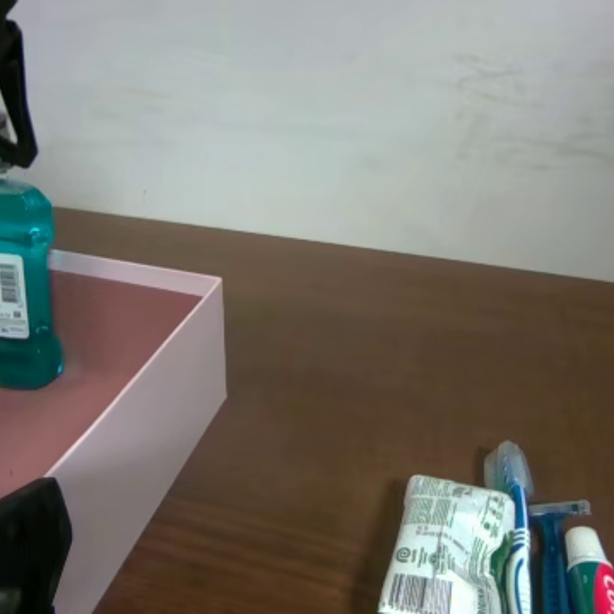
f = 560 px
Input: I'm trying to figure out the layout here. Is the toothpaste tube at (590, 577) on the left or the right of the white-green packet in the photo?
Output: Right
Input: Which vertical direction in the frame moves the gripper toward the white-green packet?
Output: Down
